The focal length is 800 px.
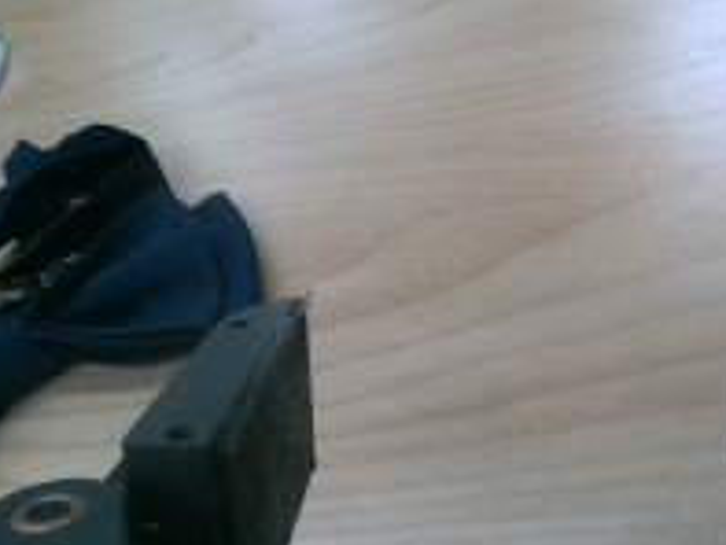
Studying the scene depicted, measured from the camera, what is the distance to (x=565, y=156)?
18.3cm

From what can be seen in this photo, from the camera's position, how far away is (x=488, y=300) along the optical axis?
16.3 centimetres

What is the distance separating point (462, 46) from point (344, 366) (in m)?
0.109

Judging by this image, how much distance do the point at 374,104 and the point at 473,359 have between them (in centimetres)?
9.5

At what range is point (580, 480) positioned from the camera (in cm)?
13.0

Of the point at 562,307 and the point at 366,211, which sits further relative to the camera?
the point at 366,211

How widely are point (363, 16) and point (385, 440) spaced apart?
0.508 feet

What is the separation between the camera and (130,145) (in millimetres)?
216

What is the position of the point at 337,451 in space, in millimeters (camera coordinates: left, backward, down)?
(5, -152, 34)

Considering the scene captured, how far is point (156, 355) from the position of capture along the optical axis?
182 mm

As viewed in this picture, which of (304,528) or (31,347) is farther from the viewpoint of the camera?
(31,347)

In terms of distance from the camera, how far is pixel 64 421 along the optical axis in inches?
7.18

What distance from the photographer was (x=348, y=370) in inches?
6.46

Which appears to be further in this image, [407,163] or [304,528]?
[407,163]

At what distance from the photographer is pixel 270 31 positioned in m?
0.271

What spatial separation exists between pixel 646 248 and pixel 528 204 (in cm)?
3.0

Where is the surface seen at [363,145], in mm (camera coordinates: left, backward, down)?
(-1, -212, -33)

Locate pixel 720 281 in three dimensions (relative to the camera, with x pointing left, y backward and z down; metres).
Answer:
(-0.068, -0.146, 0.002)

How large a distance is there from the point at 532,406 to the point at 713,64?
10.2 cm

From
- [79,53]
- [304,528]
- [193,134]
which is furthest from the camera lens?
[79,53]

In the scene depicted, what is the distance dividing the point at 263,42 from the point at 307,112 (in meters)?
0.049

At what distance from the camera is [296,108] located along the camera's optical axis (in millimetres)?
235

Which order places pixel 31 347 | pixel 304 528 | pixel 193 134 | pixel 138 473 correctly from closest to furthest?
pixel 138 473
pixel 304 528
pixel 31 347
pixel 193 134
